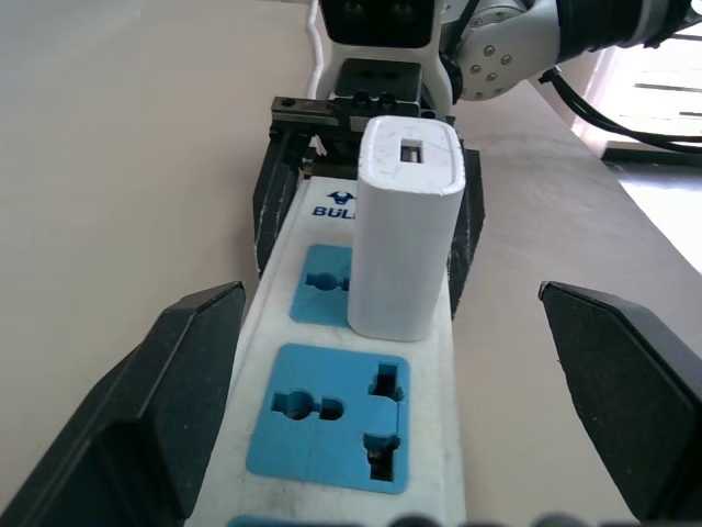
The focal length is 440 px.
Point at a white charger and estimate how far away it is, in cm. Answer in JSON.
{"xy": [406, 225], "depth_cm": 10.3}
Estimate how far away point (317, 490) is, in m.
0.095
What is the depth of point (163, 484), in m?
0.065
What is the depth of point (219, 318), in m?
0.088
